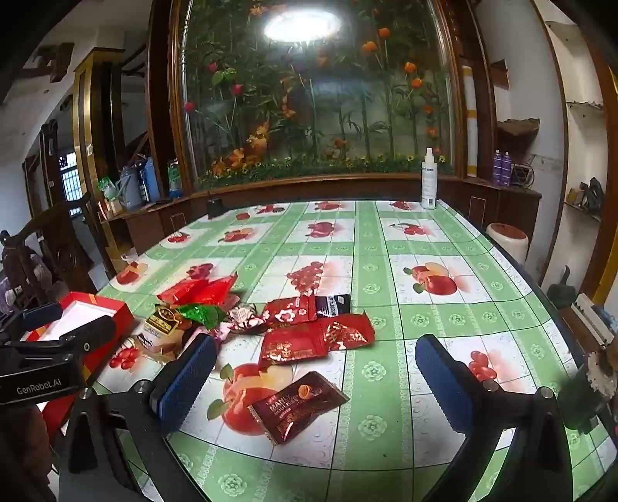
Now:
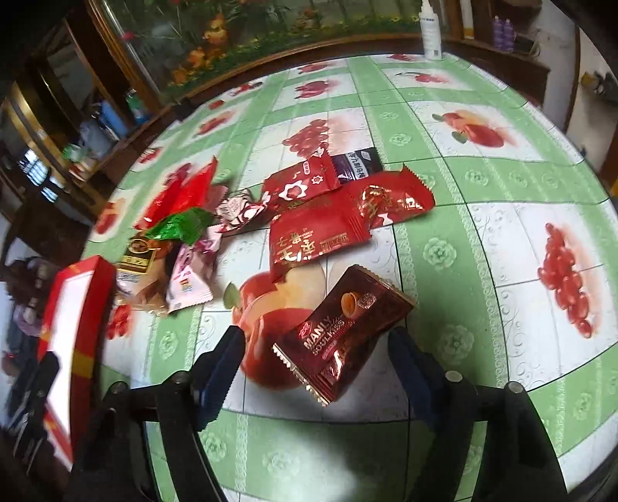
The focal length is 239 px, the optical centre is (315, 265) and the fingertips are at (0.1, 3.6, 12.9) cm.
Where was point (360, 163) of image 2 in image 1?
[334, 305]
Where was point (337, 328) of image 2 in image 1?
[292, 402]
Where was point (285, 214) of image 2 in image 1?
[276, 329]
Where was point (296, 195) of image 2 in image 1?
[286, 319]
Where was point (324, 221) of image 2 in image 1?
[300, 339]
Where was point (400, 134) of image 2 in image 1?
[373, 285]
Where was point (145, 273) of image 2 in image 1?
[167, 335]
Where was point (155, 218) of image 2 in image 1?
[182, 299]
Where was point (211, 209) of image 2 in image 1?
[225, 310]
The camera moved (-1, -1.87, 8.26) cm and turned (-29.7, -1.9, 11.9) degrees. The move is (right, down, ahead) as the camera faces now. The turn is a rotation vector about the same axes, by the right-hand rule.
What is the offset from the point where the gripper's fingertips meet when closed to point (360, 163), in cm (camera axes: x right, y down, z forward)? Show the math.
Same point in image 1: (334, 305)
Lens distortion: too large to triangulate
Estimated depth ≈ 17.4 cm
Right of the camera ≈ 3.6 cm
Down from the camera ≈ -8.1 cm
Offset = (right, down, depth) - fingertips = (3.6, -8.1, 17.4) - (0.1, 3.6, 12.9) = (3.5, -11.7, 4.5) cm
Between the fingers? no
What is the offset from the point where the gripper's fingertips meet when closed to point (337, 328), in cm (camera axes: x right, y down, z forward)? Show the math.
Same point in image 1: (292, 402)
Lens distortion: too large to triangulate
Estimated depth ≈ 11.9 cm
Right of the camera = (x - centre x) · depth / focal length = (337 - 315) · 11.9 / 239 = 1.1 cm
Down from the camera = (y - centre y) · depth / focal length = (328 - 265) · 11.9 / 239 = 3.1 cm
Offset = (right, down, depth) - fingertips = (1.1, 3.1, 11.9) - (0.1, 3.6, 12.9) = (1.0, -0.5, -1.0) cm
Between the fingers? yes
